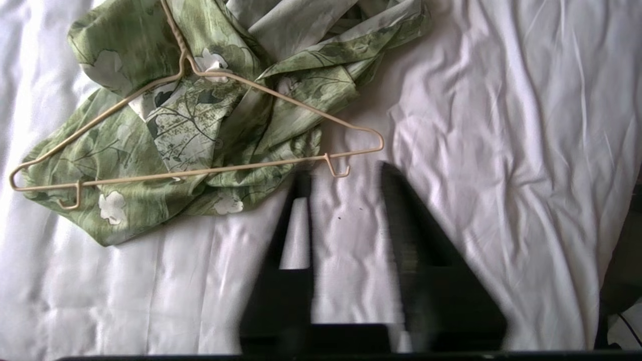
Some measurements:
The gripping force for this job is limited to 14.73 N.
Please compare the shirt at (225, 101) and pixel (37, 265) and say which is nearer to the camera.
the shirt at (225, 101)
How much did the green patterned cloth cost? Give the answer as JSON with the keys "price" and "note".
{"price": null, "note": "The photo doesn't show what the cloth cost."}
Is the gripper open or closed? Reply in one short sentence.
The gripper is open, with a gap between its two fingers.
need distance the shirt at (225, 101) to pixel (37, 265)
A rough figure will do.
30 cm
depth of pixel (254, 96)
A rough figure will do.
34 cm
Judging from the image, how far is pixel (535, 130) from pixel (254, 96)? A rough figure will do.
36 cm
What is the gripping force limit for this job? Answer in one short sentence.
The gripping force limit is 14.73 N.
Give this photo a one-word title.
Laundry
